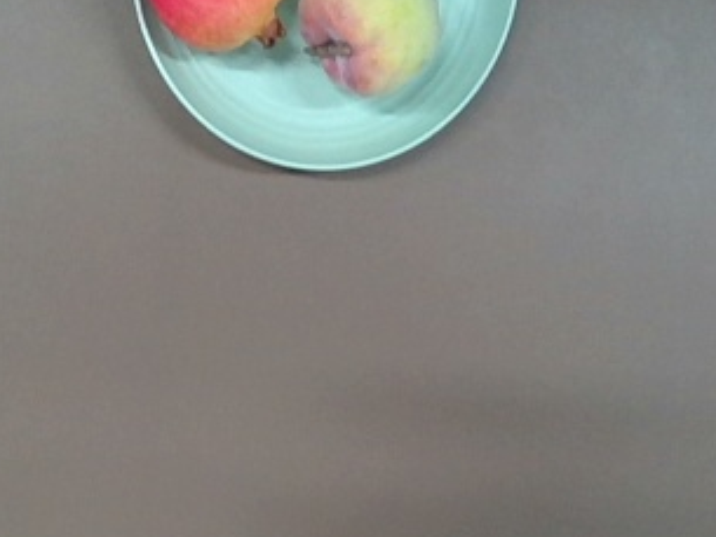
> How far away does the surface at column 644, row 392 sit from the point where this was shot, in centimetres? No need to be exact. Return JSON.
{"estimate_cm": 64}
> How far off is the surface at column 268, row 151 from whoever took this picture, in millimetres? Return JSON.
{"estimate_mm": 565}
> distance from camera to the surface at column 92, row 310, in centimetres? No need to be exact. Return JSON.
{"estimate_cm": 57}
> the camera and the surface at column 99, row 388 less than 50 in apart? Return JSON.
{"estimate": true}
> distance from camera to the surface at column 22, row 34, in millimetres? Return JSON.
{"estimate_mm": 546}
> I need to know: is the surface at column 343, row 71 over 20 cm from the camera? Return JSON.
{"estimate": true}
